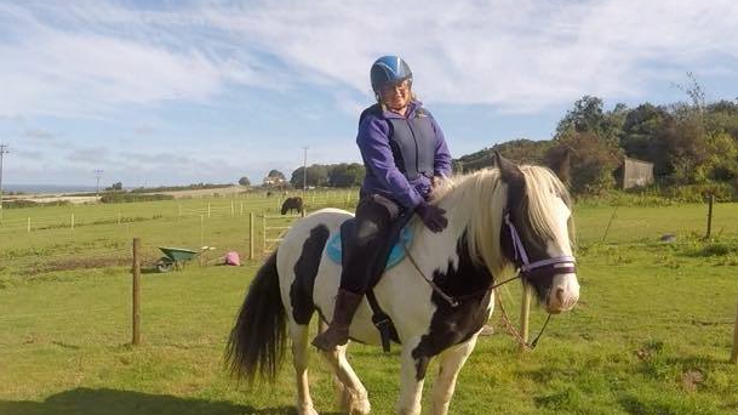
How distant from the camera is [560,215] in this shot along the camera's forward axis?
3099mm

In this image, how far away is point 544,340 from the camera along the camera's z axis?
24.2ft

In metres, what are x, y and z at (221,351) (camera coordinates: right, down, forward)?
(-1.74, 1.70, 7.01)

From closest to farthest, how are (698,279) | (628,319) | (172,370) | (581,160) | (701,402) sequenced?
(701,402)
(172,370)
(628,319)
(698,279)
(581,160)

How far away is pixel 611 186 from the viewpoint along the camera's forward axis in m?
38.7

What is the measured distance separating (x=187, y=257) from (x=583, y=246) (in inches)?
448

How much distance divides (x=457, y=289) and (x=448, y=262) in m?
0.17

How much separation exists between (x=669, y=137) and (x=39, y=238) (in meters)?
43.4

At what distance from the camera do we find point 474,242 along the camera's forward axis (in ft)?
11.2

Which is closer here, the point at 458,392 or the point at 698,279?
the point at 458,392

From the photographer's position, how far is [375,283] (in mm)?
3840

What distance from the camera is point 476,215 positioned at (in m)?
3.38

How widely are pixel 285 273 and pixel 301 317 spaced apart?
0.37 meters

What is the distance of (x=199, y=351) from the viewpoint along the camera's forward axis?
698 centimetres

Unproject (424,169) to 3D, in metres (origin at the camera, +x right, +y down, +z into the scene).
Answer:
(0.37, -0.25, 3.96)

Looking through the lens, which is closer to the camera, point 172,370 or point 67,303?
point 172,370

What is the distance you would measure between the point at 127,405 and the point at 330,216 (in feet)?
8.45

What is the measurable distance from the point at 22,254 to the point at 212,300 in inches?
647

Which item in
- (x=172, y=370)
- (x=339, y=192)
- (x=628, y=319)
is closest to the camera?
(x=172, y=370)

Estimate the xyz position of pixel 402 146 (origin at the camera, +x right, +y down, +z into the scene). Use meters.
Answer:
(0.22, -0.39, 3.83)

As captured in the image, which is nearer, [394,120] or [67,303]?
[394,120]

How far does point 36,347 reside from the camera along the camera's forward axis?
24.7 ft

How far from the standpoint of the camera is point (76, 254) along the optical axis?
903 inches
